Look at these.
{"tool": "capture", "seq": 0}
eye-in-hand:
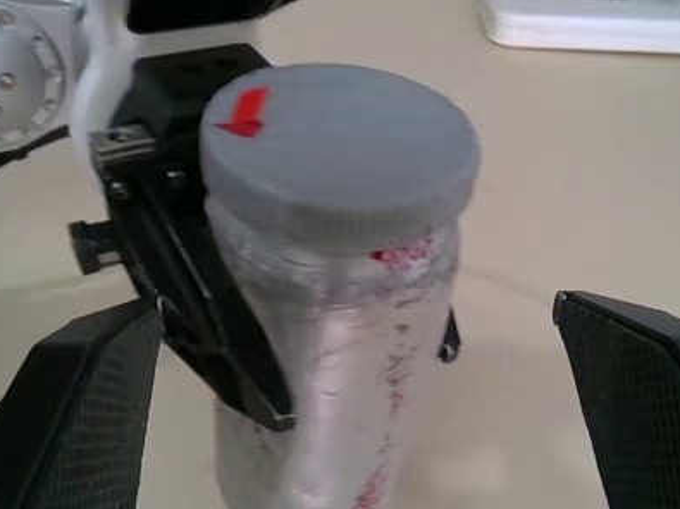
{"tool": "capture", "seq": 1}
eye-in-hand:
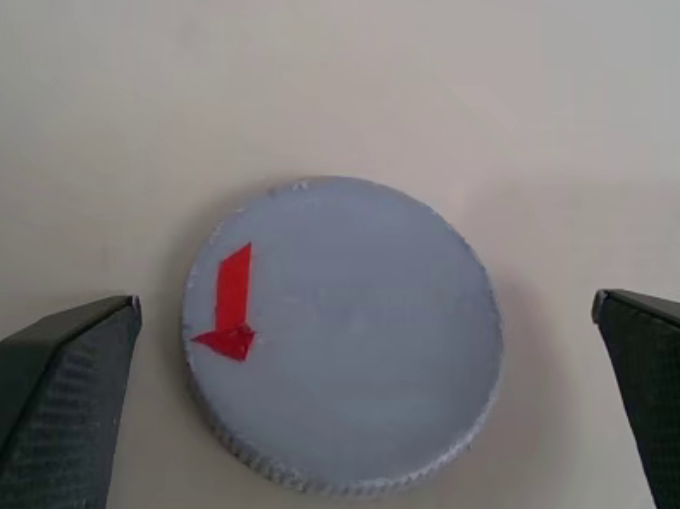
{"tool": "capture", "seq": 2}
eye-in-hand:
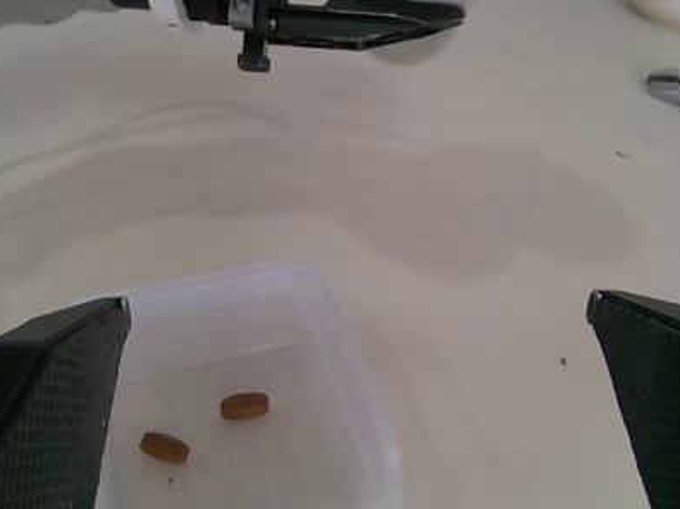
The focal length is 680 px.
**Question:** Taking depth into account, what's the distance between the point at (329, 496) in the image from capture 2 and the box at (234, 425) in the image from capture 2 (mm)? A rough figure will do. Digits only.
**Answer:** 46

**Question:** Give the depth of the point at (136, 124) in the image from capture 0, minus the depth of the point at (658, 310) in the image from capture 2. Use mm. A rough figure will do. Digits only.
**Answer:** 76

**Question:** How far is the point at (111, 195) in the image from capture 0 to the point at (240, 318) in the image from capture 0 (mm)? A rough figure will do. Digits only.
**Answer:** 52

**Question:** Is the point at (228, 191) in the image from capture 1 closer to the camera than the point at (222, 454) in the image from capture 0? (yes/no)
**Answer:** Yes

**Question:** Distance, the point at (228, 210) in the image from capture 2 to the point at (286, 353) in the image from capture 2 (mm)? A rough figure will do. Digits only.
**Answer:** 100

